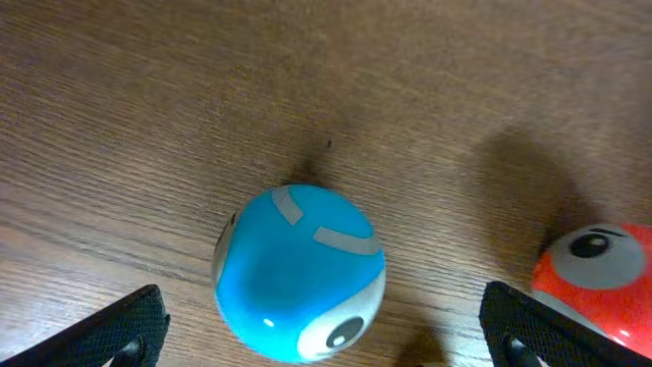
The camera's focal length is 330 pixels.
1. Looking at this photo, what's the depth of the surface at [213, 160]? I need it in centimeters.
14.6
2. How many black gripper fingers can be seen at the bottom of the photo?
Two fingers
3. what is distance between the surface at [545, 246] and the blue ball at [301, 274]
I need it in centimeters.
12.6
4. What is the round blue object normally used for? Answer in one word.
Playing
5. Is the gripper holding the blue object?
No, the blue object is resting on the surface between the open fingers.
6. Depth of the blue ball at [301, 274] from the viewer? I need it in centimeters.
9.6
